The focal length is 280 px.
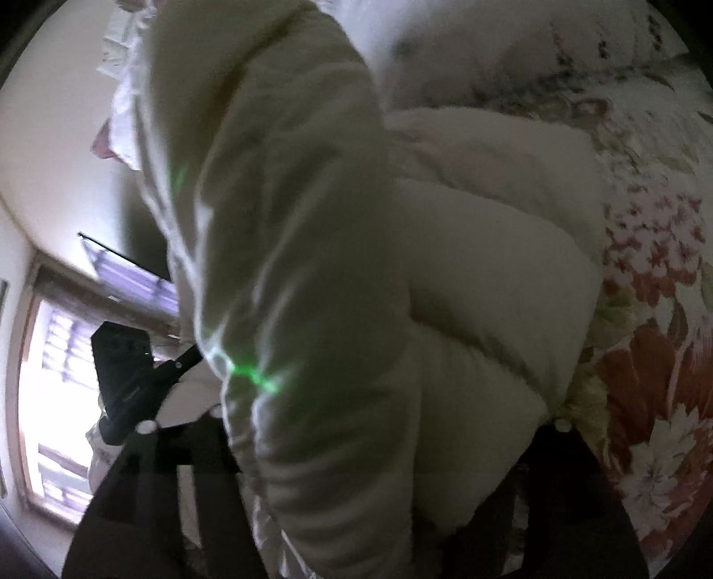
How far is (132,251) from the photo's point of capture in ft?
2.11

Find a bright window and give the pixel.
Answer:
[58,401]

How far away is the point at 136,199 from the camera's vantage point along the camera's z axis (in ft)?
1.84

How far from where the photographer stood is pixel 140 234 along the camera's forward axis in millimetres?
631
